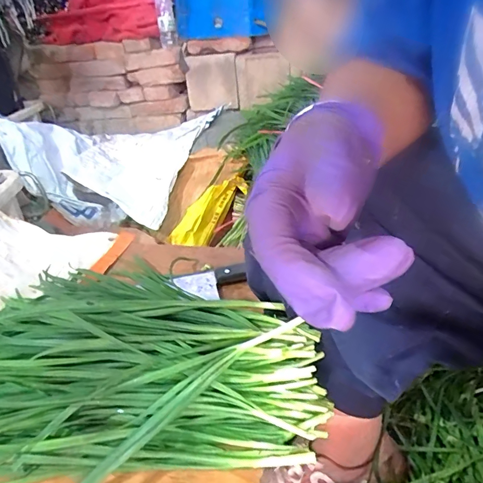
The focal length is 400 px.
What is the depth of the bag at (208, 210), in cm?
99.0
